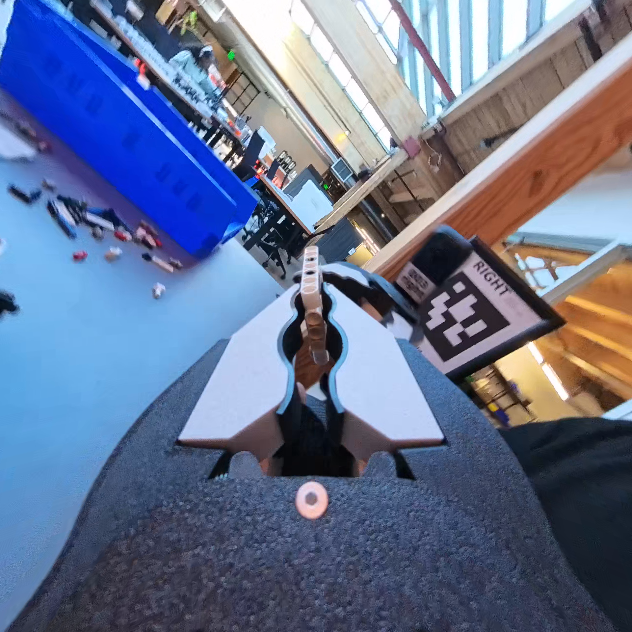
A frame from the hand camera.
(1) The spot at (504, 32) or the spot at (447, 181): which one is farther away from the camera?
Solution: The spot at (447, 181).
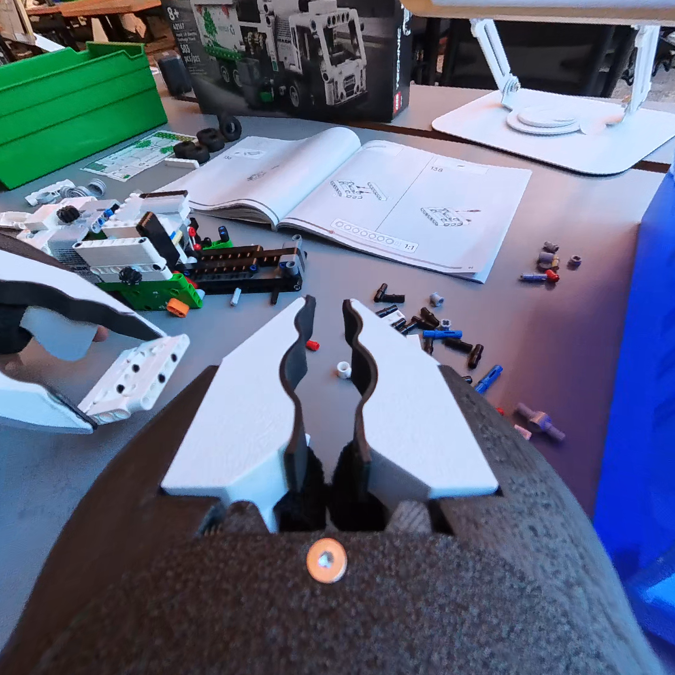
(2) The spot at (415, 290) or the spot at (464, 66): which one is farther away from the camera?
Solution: The spot at (464, 66).
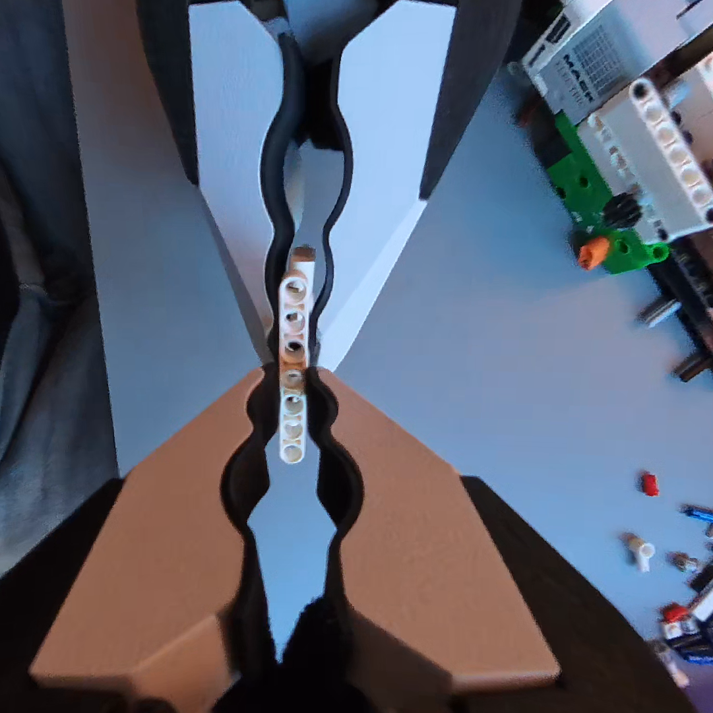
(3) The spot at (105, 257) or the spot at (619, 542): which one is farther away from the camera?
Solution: The spot at (619, 542).
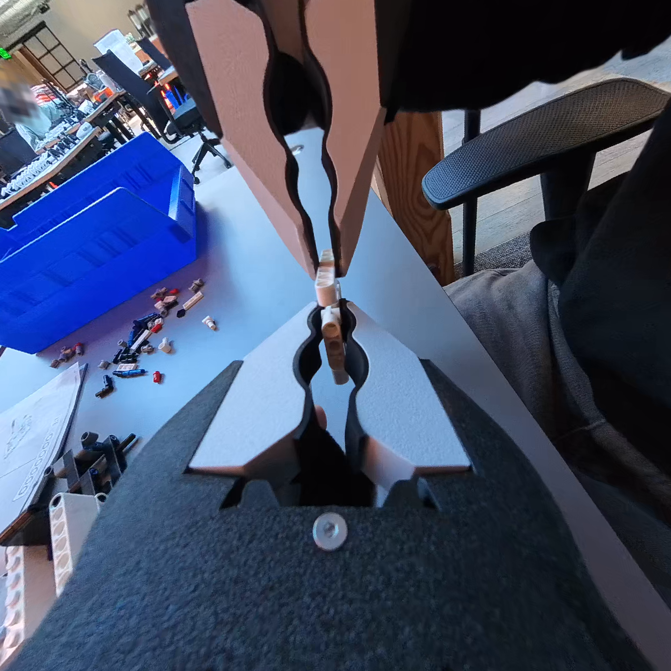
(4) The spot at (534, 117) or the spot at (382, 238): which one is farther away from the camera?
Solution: The spot at (534, 117).
